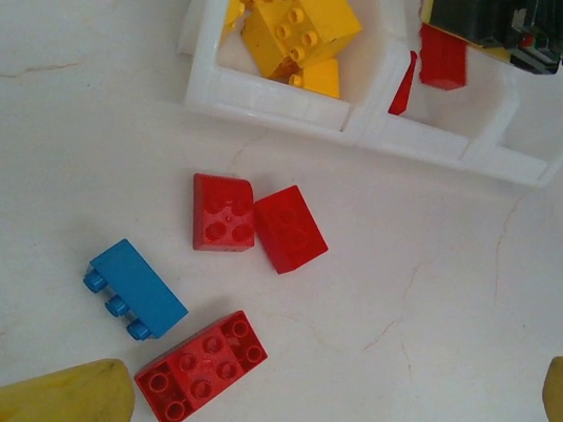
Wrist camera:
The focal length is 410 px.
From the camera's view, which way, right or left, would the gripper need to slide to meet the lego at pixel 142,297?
left

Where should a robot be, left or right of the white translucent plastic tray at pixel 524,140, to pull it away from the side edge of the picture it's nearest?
left

